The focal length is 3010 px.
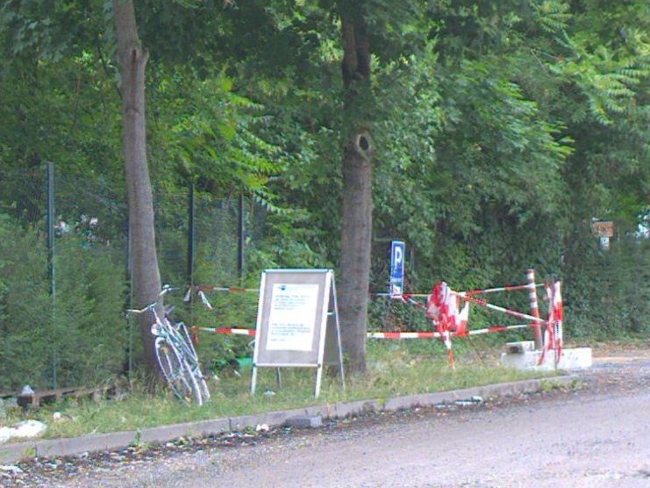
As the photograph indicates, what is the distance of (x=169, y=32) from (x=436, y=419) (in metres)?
4.36

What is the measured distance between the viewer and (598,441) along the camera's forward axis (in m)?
21.8

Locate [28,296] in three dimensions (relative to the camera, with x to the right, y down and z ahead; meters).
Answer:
(-2.42, 0.42, 24.46)

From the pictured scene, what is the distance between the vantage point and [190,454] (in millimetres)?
20811

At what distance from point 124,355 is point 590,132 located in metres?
20.3

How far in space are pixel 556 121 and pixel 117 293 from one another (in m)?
17.9

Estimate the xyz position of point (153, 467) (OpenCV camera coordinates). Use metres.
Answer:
(-1.11, 1.44, 19.46)

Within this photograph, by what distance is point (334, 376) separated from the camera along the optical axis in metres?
28.0

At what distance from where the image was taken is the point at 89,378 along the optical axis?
26.3m

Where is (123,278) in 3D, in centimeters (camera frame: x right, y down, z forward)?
(-185, 32, 2749)

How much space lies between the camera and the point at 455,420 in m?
24.8

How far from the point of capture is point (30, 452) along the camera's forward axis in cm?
1983

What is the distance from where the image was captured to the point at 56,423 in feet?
69.7

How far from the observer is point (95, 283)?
26897 mm

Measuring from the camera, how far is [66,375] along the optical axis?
25.1 meters

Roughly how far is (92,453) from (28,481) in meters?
2.13

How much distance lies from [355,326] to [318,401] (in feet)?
6.16
